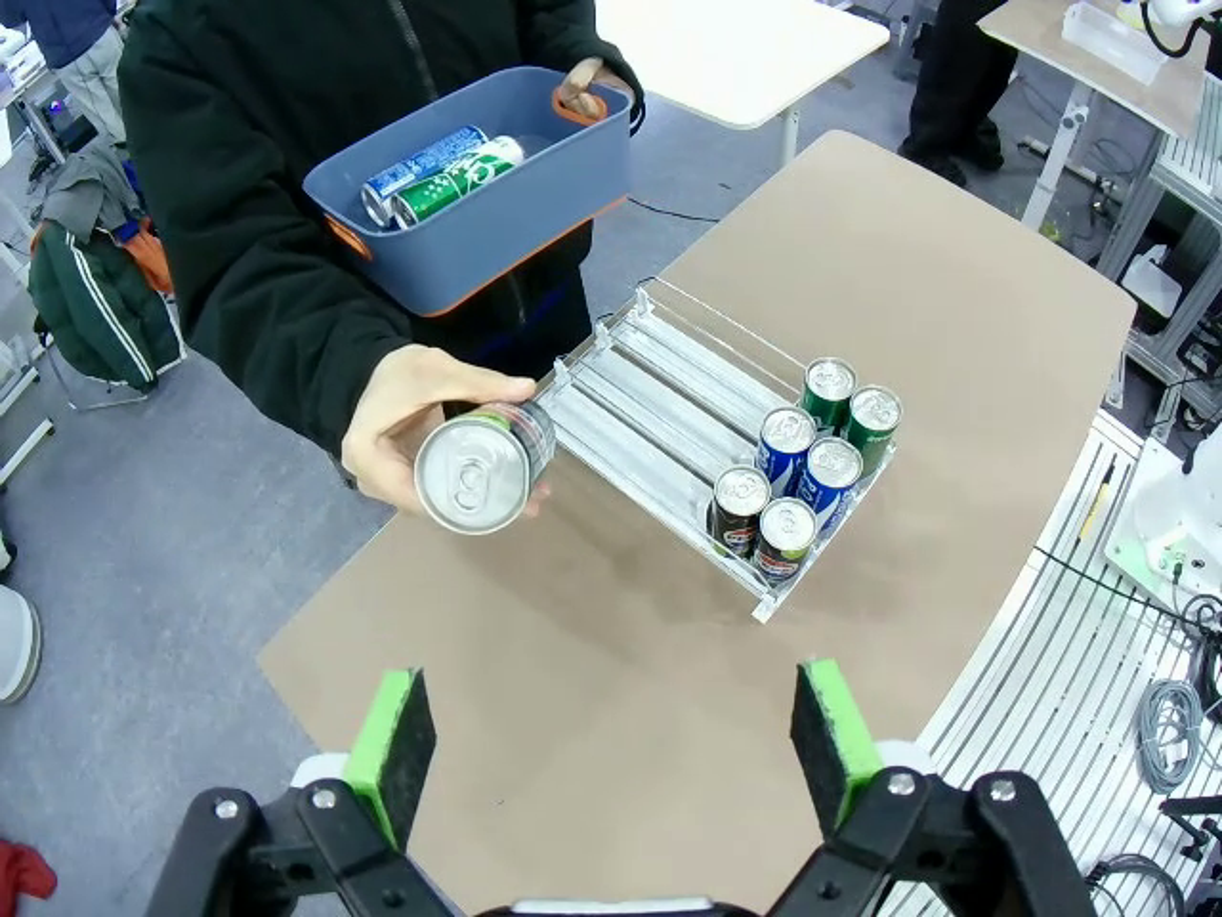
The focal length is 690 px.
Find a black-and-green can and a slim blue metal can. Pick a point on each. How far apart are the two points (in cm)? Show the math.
Black-and-green can: at (875, 411), depth ≈ 62.1 cm
Slim blue metal can: at (833, 459), depth ≈ 60.2 cm
Offset in the image plane ≈ 6.8 cm
Depth offset = 62.1 - 60.2 = 1.9 cm
Straight-line distance = √(offset in the image plane² + depth offset²) = √(6.8² + 1.9²) = 7.1 cm
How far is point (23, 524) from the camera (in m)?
1.850
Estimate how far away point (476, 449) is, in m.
0.375
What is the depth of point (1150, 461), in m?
0.833
